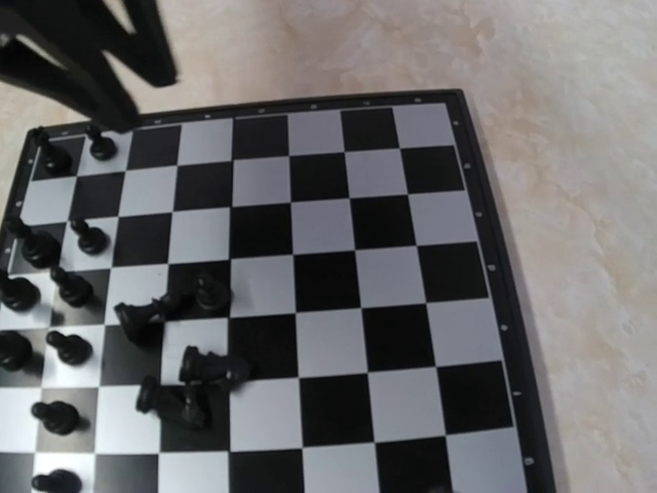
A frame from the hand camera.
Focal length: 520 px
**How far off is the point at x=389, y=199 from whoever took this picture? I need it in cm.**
27.8

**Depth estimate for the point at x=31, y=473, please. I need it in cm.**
21.5

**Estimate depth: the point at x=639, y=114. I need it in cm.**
32.4

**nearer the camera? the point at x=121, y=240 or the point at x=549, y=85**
point at x=121, y=240

